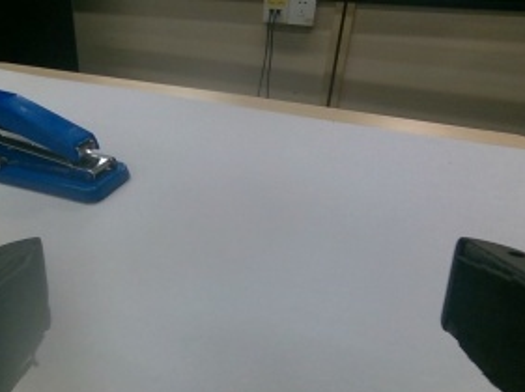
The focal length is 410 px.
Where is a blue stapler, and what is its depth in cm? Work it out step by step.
Location: (34, 154)
Endpoints: (31, 188), (50, 112)
Size in the image = √((50 − 31)² + (188 − 112)²) = 78 px
True size ≈ 5.7 cm
Distance = focal length × true size / size in the image = 410 × 5.7 / 78 = 30.0 cm
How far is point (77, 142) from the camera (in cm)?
28.1
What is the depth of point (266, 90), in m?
1.52
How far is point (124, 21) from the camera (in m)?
1.56
